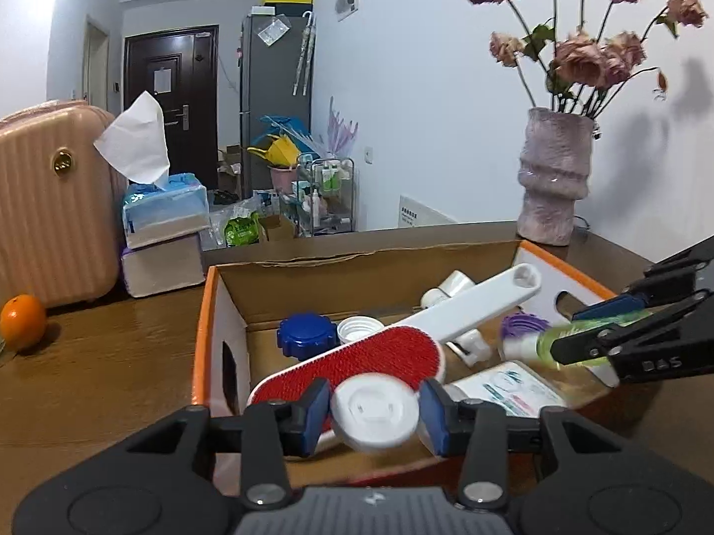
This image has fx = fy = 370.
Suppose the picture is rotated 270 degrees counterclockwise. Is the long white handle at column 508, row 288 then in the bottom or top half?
bottom
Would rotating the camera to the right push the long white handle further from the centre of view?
no
